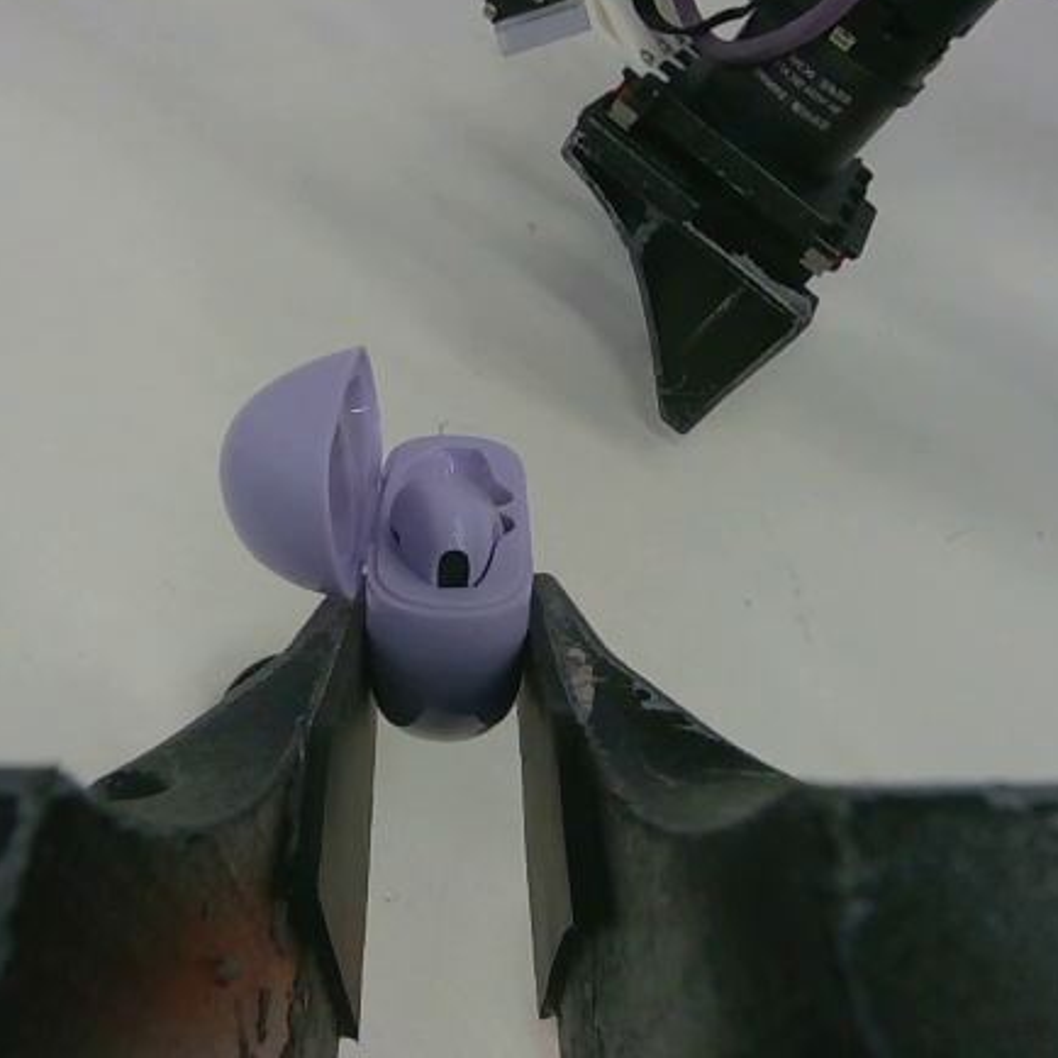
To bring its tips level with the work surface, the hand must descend 18.6 centimeters.
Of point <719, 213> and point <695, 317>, point <695, 317> is lower.
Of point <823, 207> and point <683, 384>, point <823, 207> is higher.
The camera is 32.3 centimeters above the work surface.
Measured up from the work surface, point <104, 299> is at 0.0 centimeters.
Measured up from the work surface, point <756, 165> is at 12.3 centimeters.
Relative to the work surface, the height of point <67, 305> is 0.0 centimeters.
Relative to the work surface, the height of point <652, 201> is 10.6 centimeters.
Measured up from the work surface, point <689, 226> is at 10.3 centimeters.
